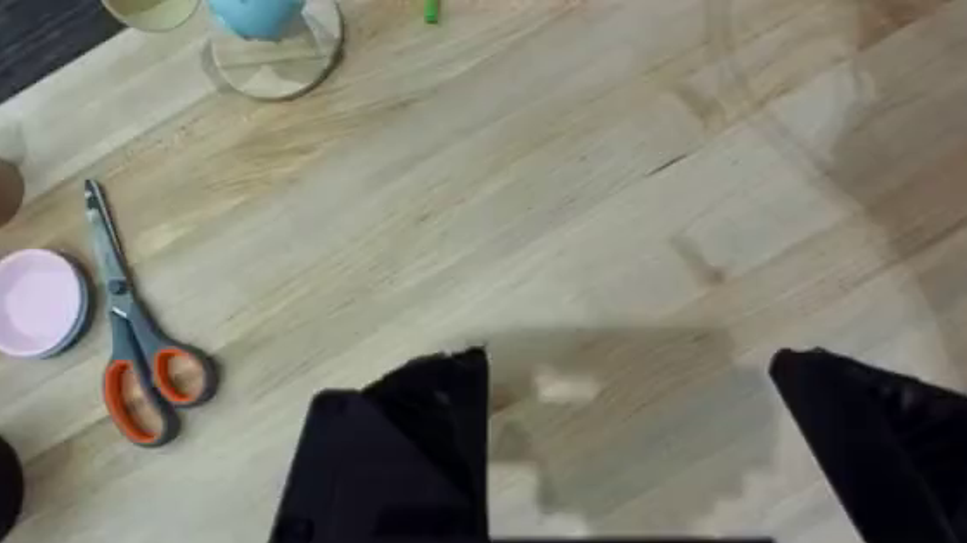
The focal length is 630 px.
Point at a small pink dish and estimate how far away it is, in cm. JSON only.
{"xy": [35, 303], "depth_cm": 46.7}
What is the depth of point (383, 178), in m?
0.460
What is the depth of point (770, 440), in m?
0.405
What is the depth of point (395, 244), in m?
0.452
